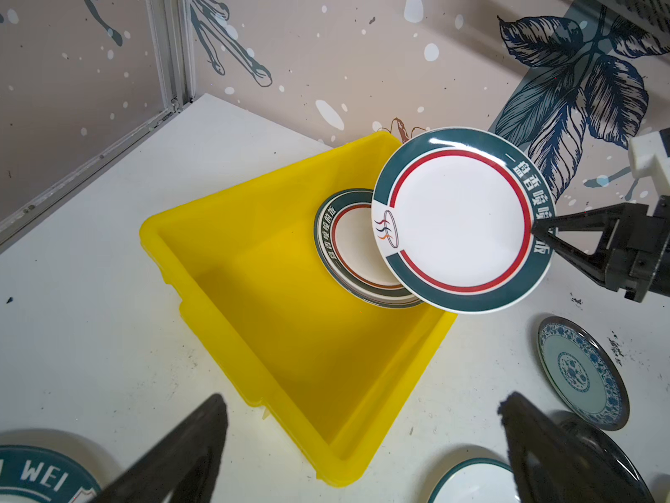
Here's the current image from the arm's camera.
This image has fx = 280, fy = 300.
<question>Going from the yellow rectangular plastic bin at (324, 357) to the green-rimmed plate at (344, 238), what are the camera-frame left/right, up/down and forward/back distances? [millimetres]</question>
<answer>Right: 16mm, then up: 125mm, then forward: 86mm</answer>
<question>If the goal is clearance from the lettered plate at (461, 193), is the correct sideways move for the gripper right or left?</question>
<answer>Left</answer>
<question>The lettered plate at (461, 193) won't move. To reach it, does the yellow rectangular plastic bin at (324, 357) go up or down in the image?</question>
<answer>Up</answer>
